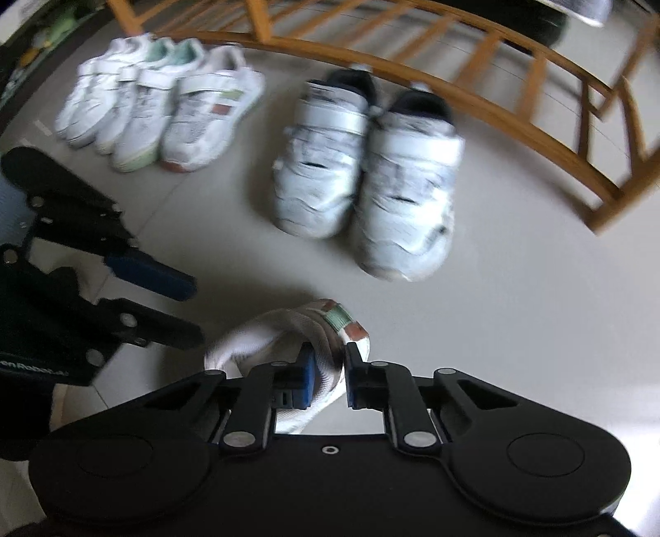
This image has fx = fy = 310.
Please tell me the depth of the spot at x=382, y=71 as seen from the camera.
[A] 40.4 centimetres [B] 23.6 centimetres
B
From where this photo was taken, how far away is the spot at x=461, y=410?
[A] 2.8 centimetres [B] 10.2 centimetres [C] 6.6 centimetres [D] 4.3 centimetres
C
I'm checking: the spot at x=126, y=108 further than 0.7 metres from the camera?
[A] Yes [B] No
B
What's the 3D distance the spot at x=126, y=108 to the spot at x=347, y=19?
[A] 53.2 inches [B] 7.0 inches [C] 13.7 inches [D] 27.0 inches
C
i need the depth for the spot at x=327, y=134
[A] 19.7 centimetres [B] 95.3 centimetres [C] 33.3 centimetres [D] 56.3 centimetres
A
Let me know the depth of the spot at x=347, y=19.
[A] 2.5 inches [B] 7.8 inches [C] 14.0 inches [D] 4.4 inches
C
